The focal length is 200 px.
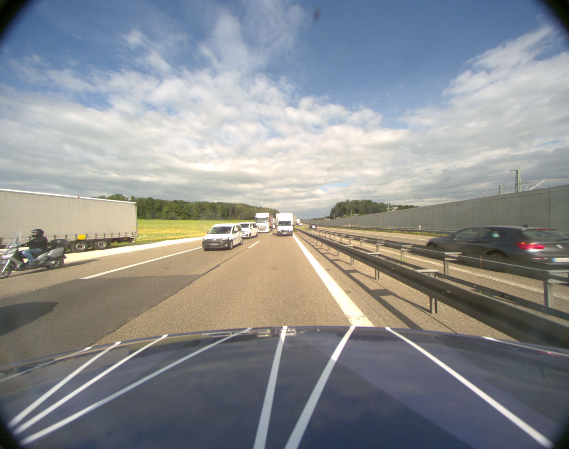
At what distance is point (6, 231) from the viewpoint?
11.2 metres

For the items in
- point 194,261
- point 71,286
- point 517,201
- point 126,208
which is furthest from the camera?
point 517,201

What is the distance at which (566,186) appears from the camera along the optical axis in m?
17.7

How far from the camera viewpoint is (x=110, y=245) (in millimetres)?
16350

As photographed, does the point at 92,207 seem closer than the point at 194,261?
No

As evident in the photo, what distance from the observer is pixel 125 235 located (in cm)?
1738

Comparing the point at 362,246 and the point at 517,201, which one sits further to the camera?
the point at 517,201

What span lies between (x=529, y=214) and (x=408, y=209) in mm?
19604

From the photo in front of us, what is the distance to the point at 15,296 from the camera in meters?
5.26

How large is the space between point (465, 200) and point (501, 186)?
43.8m

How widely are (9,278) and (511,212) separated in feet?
124

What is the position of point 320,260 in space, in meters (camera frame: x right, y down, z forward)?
(1.58, 1.51, 8.95)

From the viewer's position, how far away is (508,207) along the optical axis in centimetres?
2239

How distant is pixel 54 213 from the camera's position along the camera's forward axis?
43.2ft

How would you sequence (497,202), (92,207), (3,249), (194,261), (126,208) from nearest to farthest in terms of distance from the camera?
(194,261)
(3,249)
(92,207)
(126,208)
(497,202)

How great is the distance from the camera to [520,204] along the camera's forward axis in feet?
69.8

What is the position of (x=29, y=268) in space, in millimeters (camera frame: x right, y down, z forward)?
(-9423, 1527, 7364)

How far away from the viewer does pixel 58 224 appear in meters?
13.3

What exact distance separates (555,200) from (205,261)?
3040cm

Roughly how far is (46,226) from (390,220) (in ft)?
170

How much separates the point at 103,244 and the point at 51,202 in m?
4.21

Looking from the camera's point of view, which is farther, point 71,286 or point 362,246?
point 362,246

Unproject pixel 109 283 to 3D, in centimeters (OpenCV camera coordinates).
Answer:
(-554, 178, 629)
